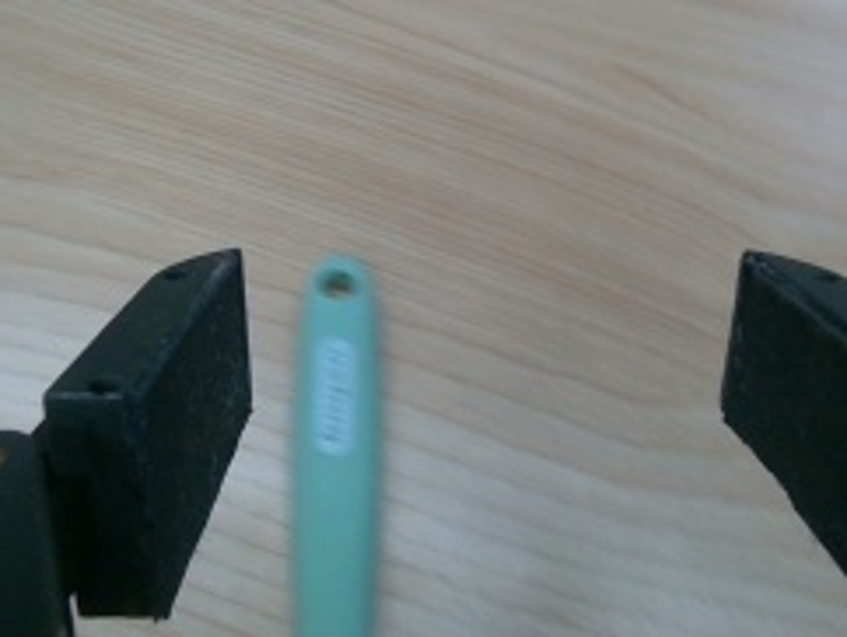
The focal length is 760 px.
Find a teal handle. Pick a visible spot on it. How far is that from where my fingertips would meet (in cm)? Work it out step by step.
Where the fingertips would meet: at (482, 295), depth ≈ 11.2 cm
Teal handle: at (337, 390), depth ≈ 15.5 cm
Forward = object depth - fingertip depth = 15.5 - 11.2 = 4.3 cm
Right of the fingertips ≈ -2.6 cm
Down from the fingertips ≈ 2.2 cm
Total distance = √(forward² + right² + down²) = √(4.3² + (-2.6)² + 2.2²) = 5.5 cm
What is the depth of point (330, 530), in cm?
14.1
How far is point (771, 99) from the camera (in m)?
0.21
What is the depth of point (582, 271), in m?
0.18
